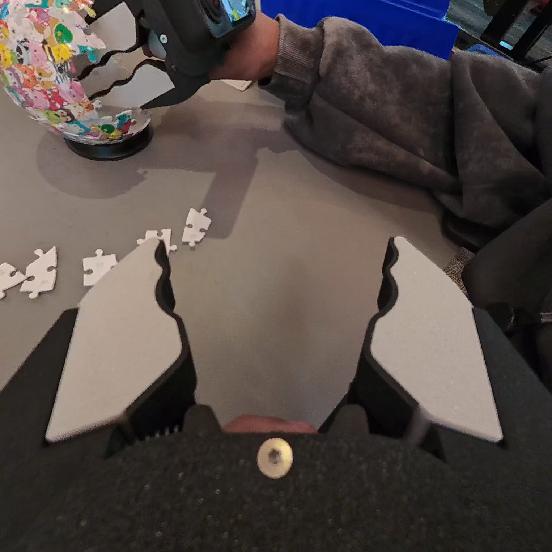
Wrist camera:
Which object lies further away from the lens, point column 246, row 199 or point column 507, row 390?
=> point column 246, row 199
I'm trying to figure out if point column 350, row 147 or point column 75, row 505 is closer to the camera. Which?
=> point column 75, row 505
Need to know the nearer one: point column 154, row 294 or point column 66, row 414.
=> point column 66, row 414
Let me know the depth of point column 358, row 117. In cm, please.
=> 30.8
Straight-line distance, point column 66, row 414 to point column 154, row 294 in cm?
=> 3.7
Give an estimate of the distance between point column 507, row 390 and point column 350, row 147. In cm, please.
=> 31.3
